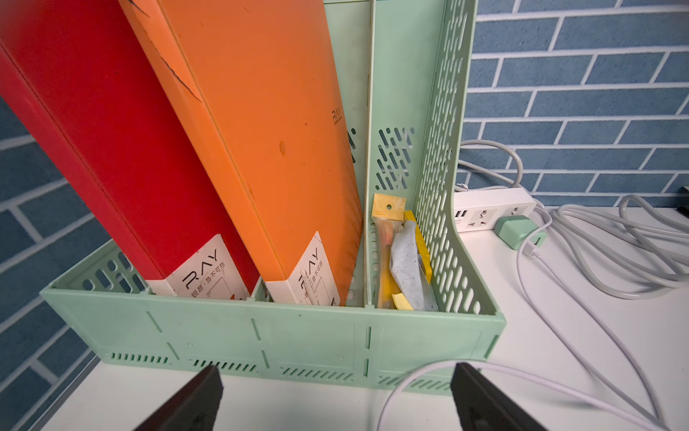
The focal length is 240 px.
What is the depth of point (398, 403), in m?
0.19
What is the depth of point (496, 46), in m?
0.35
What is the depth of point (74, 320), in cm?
19.5
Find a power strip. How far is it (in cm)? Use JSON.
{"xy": [482, 207], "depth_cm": 33.9}
